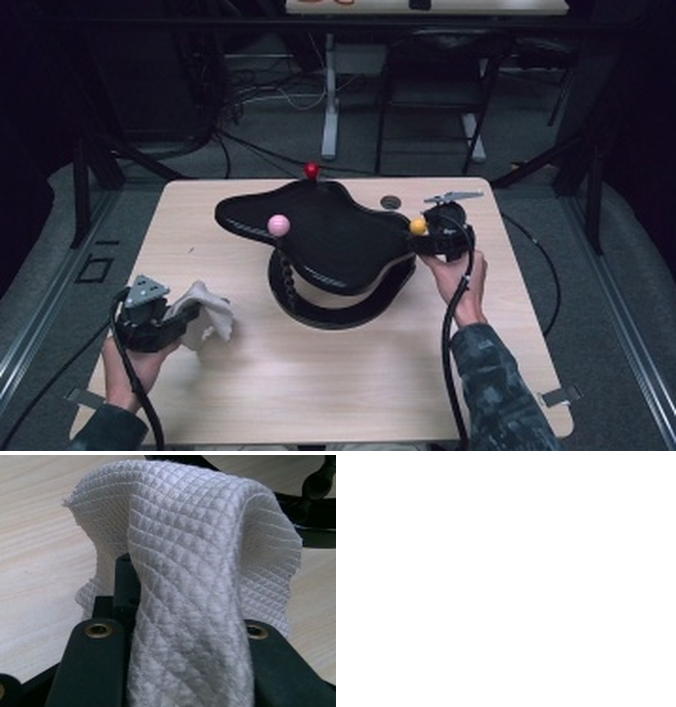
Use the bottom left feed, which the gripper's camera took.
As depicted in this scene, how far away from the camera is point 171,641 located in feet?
0.238

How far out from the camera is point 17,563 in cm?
22.3

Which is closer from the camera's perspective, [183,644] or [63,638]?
[183,644]

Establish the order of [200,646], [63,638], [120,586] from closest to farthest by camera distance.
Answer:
[200,646], [120,586], [63,638]

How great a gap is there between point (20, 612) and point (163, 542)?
0.159 metres

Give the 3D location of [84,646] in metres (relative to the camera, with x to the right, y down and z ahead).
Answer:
(-0.018, 0.014, 0.073)

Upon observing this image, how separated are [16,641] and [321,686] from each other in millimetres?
179

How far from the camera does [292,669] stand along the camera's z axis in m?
0.073

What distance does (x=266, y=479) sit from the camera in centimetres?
29.6

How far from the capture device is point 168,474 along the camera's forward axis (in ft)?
0.302

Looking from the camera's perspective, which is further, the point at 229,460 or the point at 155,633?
the point at 229,460

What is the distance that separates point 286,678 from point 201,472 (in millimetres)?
56

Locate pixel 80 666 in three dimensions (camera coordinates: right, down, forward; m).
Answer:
(-0.018, 0.017, 0.067)

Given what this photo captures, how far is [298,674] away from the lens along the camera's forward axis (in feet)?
0.235

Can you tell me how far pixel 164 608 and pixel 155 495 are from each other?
0.032 meters

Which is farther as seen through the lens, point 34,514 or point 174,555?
point 34,514

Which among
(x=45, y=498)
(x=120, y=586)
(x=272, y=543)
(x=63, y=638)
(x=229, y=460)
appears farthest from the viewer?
(x=229, y=460)

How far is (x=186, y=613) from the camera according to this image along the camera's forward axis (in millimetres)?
74

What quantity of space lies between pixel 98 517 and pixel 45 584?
0.106m

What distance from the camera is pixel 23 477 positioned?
0.262 meters

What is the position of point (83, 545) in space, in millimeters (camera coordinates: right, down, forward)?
(-62, -26, 238)

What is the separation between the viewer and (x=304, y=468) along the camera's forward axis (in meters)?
0.308

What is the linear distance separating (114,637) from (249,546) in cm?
6.2
